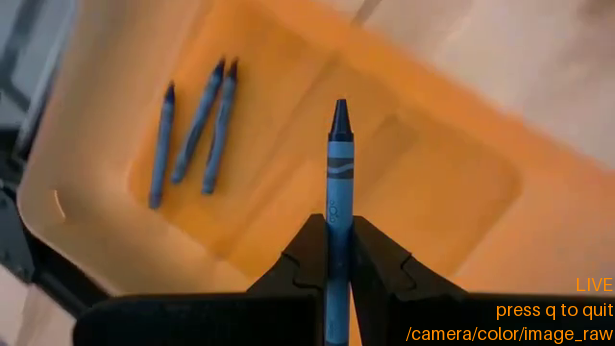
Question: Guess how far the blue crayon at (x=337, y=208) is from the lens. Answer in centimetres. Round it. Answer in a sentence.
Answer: The blue crayon at (x=337, y=208) sits about 10 cm away.

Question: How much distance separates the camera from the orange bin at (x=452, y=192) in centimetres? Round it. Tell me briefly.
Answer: 19 cm from the camera.

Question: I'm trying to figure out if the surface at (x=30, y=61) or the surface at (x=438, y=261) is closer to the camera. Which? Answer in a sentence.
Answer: Pretty sure it's the surface at (x=438, y=261).

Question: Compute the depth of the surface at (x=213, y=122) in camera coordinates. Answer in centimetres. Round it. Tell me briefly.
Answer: Maybe 21 cm.

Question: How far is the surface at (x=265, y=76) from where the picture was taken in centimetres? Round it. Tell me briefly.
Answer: About 20 cm.

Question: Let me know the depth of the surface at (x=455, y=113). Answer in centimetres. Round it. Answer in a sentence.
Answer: Its depth is about 18 cm.

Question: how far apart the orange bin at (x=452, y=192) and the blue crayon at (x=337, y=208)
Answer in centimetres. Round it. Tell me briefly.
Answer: 12 cm

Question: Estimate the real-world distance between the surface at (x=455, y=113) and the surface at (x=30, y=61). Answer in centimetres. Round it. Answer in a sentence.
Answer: I'd say 31 cm.

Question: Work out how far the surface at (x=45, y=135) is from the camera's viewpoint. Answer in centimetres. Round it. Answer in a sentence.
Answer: It's roughly 17 cm from the lens.

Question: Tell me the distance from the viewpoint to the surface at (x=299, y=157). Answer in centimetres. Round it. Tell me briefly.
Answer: 21 cm.

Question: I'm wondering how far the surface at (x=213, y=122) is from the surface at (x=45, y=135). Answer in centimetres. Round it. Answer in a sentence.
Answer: They're about 9 cm apart.

